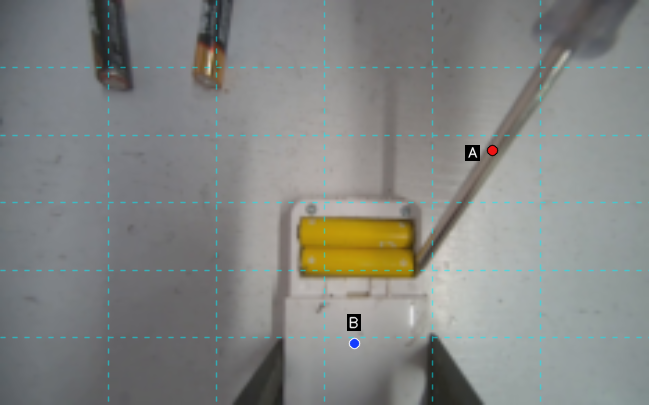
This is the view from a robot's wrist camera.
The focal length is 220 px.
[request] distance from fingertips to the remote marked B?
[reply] About 2.2 cm
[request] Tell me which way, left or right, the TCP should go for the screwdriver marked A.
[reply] Right
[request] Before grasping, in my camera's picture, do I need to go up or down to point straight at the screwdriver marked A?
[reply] Up
